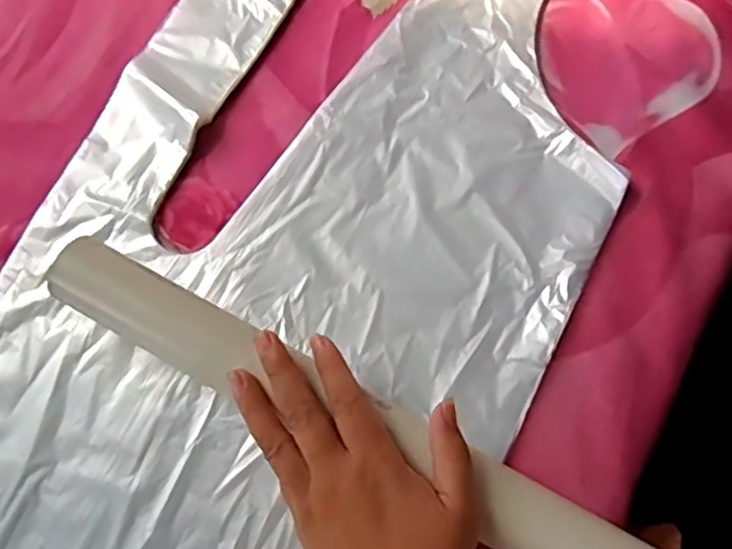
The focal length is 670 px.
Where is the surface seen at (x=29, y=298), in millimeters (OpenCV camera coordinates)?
(-196, 15, 396)

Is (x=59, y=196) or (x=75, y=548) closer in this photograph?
(x=75, y=548)

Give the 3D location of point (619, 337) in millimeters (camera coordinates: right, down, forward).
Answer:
(143, 36, 376)

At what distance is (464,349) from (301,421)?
109 mm

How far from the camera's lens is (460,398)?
36.8cm

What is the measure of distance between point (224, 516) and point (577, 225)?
25.8 centimetres

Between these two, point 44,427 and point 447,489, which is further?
point 44,427

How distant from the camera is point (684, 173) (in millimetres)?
398

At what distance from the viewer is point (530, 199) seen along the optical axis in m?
0.398

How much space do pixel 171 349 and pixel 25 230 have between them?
0.131m

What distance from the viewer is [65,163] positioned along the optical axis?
16.51 inches

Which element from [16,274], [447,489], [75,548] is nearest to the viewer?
[447,489]

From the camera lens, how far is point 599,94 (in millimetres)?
417

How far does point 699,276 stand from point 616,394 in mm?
86

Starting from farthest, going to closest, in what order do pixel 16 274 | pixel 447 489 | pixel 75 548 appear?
1. pixel 16 274
2. pixel 75 548
3. pixel 447 489

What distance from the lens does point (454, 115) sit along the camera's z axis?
418 mm

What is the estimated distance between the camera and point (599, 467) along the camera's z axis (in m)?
0.358

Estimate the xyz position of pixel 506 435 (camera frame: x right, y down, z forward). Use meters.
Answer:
(0.077, 0.088, 0.362)

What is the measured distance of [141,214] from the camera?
0.405 meters

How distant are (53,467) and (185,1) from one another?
0.972 ft

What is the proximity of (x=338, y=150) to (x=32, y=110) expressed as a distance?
0.646ft

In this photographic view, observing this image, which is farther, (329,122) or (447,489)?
(329,122)

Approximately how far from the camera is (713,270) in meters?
0.386
